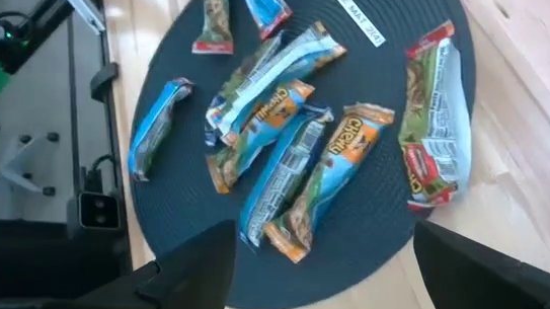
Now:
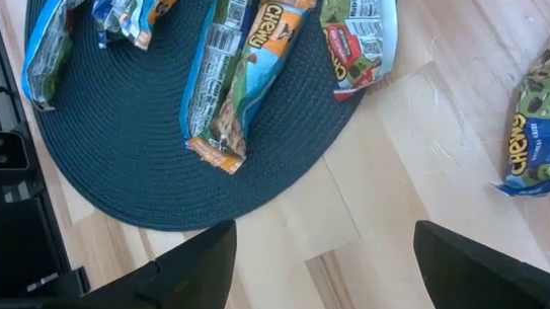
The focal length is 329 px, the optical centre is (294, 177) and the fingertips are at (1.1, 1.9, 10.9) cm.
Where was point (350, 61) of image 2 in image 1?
[427, 179]
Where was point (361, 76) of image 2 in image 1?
[436, 194]
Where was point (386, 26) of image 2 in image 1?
[460, 146]
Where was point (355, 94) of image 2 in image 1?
[429, 207]
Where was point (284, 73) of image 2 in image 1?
[357, 177]
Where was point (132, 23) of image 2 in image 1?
[223, 122]
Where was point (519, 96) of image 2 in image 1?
out of view
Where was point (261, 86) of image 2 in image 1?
[333, 187]
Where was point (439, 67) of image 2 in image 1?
[515, 179]
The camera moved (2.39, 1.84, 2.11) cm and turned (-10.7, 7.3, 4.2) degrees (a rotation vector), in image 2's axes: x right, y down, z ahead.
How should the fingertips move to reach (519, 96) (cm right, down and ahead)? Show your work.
Match in image 1: out of view, so can't triangulate
Depth by eye ≈ 17.2 cm
Right of the camera ≈ 11.9 cm
Down from the camera ≈ -4.3 cm
From the fingertips = (right, down, depth) - fingertips = (11.9, -4.3, 17.2) - (1.1, 1.9, 10.9) = (10.8, -6.2, 6.3) cm
Between the fingers? no
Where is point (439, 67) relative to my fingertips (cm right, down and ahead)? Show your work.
Match in image 1: (515, 179)
Lens distortion: small
Without the rotation = (515, 179) rotated by (10.7, -7.3, -4.2) degrees = (460, 105)
Shift in y = 105 - 67 = 38 px
Pixels from centre = 105 - 177 = -72 px
Depth = (focal length · move down - pixels from centre · move ahead) / shift = (329 · 1.84 - (-72) · 2.11) / 38 = (605.36 - (-151.92)) / 38 = 757.28 / 38 = 19.9 cm
Right of the camera = (x - centre x) · depth / focal length = (439 - 294) · 19.9 / 329 = 8.8 cm
Down from the camera = (y - centre y) · depth / focal length = (67 - 177) · 19.9 / 329 = -6.7 cm
From the fingertips = (right, down, depth) - fingertips = (8.8, -6.7, 19.9) - (1.1, 1.9, 10.9) = (7.7, -8.6, 9.0) cm
Between the fingers? no
